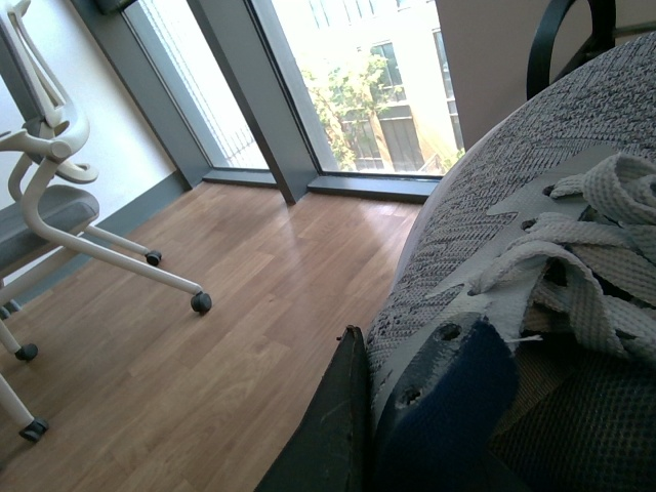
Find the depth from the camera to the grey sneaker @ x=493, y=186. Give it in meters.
0.123
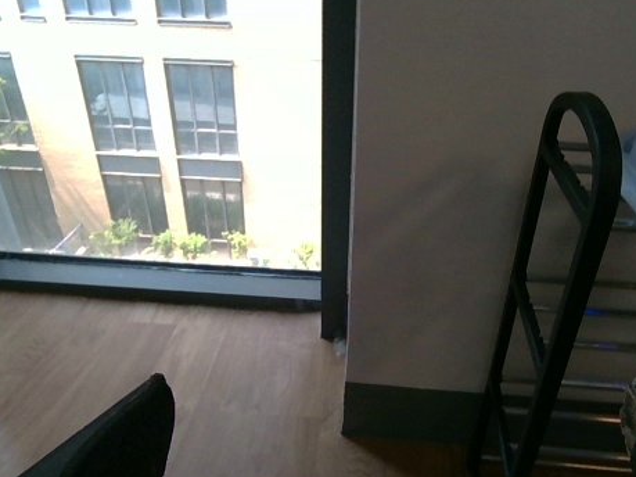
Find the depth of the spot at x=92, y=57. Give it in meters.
0.905
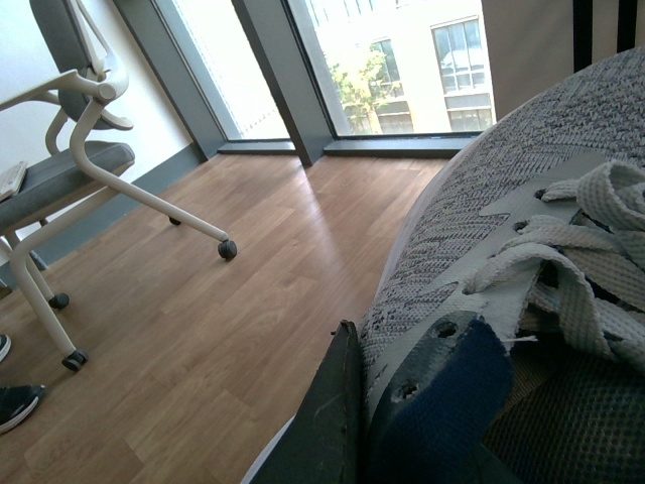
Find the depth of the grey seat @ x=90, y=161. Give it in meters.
0.959
